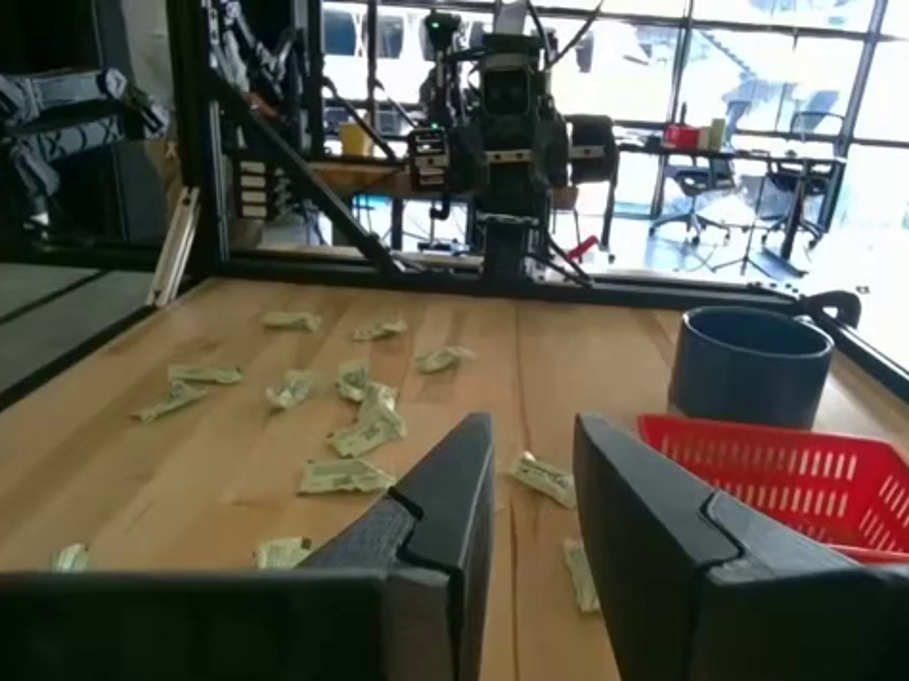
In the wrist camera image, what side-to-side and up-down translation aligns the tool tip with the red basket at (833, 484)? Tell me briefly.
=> 19.8 cm right and 15.7 cm down in the gripper frame.
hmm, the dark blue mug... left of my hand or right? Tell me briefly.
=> My answer: right.
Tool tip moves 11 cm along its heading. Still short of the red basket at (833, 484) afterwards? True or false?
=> True
